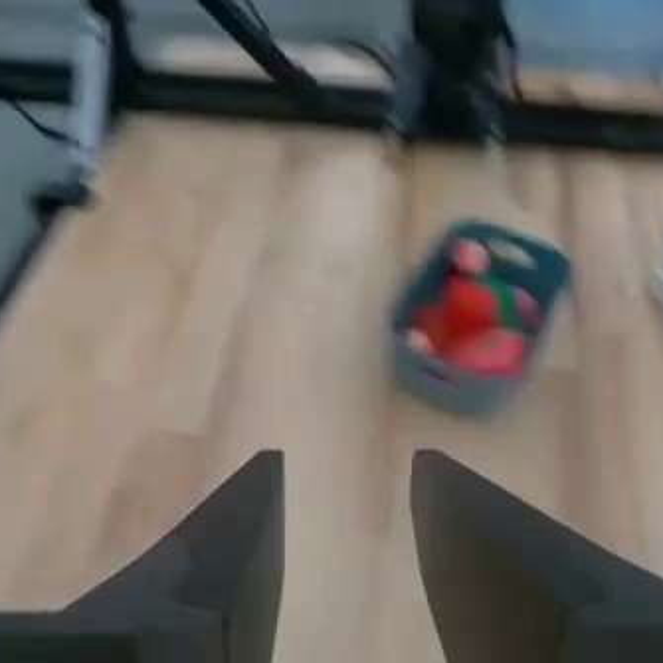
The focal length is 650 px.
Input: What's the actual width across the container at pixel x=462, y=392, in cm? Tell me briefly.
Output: Approximately 11.1 centimetres.
